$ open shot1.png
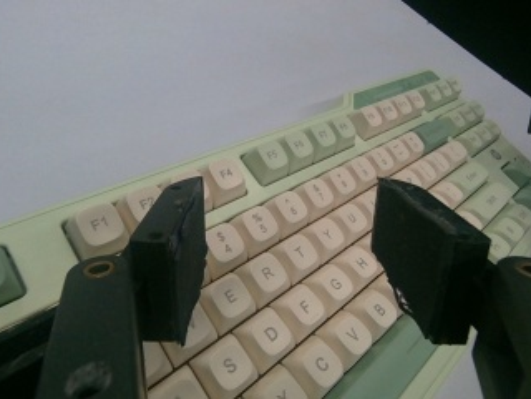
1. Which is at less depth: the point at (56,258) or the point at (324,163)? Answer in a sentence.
The point at (56,258) is closest.
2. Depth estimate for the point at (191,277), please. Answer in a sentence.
The point at (191,277) sits about 8.5 cm away.
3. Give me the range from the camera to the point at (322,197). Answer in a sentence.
Its depth is about 17.4 cm.
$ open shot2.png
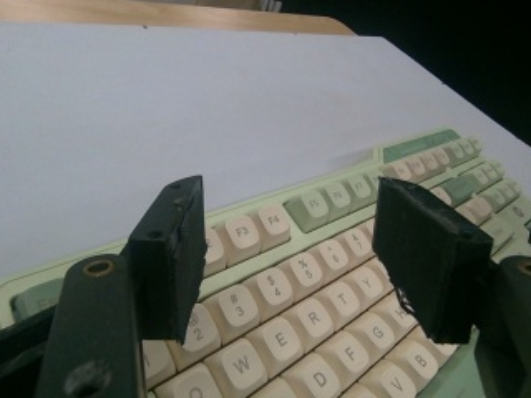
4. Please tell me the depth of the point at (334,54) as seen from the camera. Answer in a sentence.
The depth is 44.8 cm.
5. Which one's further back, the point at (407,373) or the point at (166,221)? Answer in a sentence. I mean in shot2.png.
The point at (407,373) is more distant.
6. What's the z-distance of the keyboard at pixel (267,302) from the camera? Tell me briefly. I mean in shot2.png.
Looks like 14.2 cm.
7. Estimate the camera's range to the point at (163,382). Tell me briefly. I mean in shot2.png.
Around 11.4 cm.
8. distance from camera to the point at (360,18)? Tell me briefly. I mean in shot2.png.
About 79.6 cm.
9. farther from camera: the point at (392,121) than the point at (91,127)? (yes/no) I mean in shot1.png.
Yes
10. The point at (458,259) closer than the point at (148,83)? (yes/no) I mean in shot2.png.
Yes
